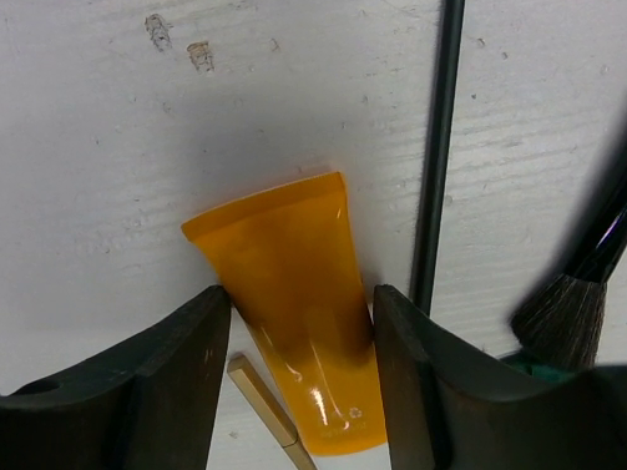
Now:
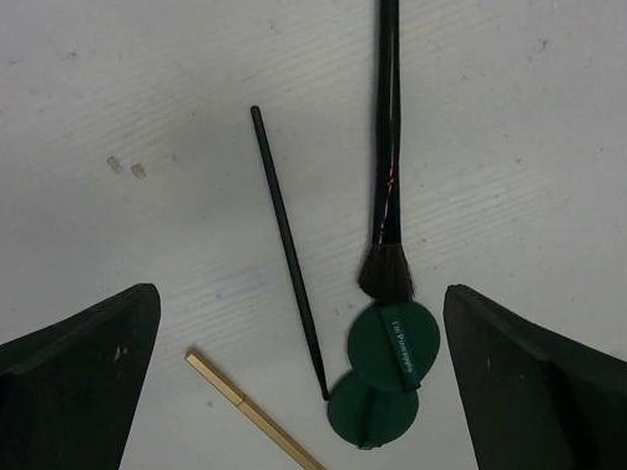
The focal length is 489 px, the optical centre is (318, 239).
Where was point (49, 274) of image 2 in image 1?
[8, 207]
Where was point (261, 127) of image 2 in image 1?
[457, 24]
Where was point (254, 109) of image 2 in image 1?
out of view
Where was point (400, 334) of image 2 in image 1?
hidden
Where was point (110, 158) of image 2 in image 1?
[151, 19]
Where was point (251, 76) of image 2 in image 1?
out of view
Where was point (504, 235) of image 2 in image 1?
out of view
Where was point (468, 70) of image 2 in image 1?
out of view
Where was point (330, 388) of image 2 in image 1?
hidden
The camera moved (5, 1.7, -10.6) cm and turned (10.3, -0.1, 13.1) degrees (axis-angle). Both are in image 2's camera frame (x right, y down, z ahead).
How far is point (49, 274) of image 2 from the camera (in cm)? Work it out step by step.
Match in image 1: (8, 207)
Lens distortion: small
Without the rotation = (8, 207) rotated by (-10.3, 0.1, -13.1) degrees = (15, 367)
Shift in y = 367 - 274 = 93 px
Pixels from centre = 367 - 239 = 128 px
Depth = (focal length × move down - pixels from centre × move ahead) / shift = (489 × 1.7 - 128 × (-10.6)) / 93 = (831.3 - (-1356.8)) / 93 = 2188.1 / 93 = 23.5 cm
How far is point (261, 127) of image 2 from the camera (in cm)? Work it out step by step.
Match in image 1: (457, 24)
Lens distortion: small
Without the rotation = (457, 24) rotated by (-10.3, 0.1, -13.1) degrees = (410, 98)
Shift in x = 410 - 261 = 149 px
Pixels from centre = 410 - 318 = 92 px
Depth = (focal length × move right - pixels from centre × move ahead) / shift = (489 × 5 - 92 × (-10.6)) / 149 = (2445 - (-975.2)) / 149 = 3420.2 / 149 = 23.0 cm
